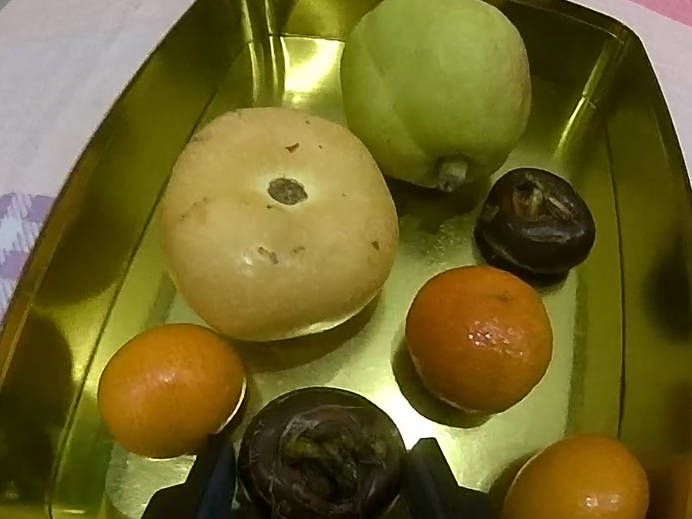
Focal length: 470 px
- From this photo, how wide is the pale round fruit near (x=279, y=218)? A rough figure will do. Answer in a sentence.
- Side to side, the width of the pale round fruit near (x=279, y=218) is about 2 in.
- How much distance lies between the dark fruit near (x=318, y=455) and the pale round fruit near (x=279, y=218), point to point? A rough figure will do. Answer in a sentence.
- The segment joining the dark fruit near (x=318, y=455) and the pale round fruit near (x=279, y=218) has a length of 2 in.
